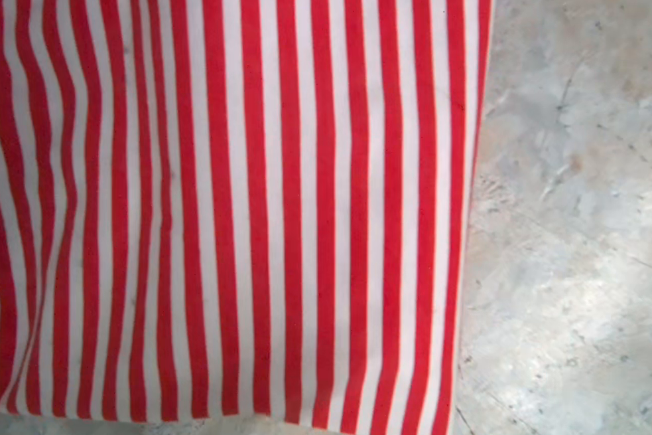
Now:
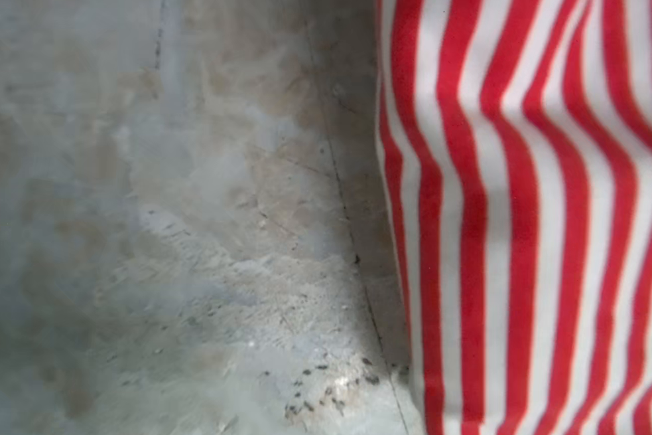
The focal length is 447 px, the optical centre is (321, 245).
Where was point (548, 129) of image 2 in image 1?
moved
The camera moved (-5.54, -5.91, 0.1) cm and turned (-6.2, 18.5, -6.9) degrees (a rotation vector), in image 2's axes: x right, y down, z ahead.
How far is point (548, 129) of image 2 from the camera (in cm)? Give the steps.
In image 1: it moved, so can't triangulate
Depth by eye: about 10.1 cm
